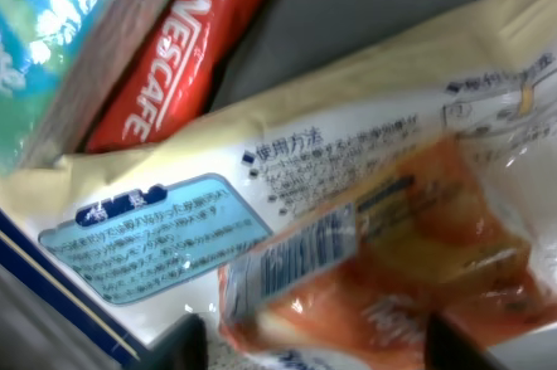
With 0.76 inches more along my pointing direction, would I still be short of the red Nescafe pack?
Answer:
Yes.
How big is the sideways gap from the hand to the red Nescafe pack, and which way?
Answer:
Left 1.7 inches.
